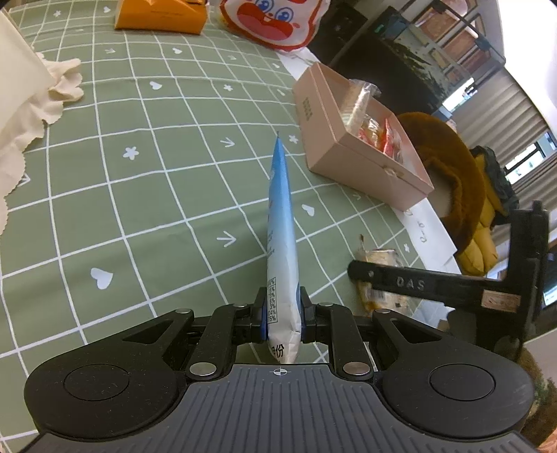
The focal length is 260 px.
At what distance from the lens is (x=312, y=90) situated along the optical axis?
32.7 centimetres

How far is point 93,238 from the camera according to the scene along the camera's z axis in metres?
0.141

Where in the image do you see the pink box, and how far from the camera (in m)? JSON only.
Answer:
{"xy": [352, 163], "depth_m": 0.288}

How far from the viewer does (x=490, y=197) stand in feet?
5.593

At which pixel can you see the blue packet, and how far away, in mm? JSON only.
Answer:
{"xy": [280, 223], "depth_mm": 148}

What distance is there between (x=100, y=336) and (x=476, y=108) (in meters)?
5.099

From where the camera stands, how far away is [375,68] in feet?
5.741

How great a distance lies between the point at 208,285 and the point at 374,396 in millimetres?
142

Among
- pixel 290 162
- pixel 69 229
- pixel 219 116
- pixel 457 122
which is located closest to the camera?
pixel 69 229

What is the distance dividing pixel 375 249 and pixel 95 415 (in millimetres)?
301

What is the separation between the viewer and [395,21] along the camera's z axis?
4.923 ft

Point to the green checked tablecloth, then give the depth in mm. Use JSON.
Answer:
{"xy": [146, 194], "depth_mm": 178}

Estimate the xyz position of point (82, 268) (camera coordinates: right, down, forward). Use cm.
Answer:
(-12.3, 2.4, 12.9)

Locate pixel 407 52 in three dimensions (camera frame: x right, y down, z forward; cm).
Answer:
(108.2, -148.9, 161.3)

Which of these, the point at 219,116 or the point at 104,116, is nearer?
the point at 104,116

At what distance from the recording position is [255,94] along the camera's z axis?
12.71 inches

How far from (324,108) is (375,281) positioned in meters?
0.210

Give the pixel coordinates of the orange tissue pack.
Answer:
[160, 15]

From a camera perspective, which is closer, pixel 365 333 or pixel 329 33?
pixel 365 333

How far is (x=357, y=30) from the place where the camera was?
5.566ft

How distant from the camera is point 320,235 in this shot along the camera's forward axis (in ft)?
0.834
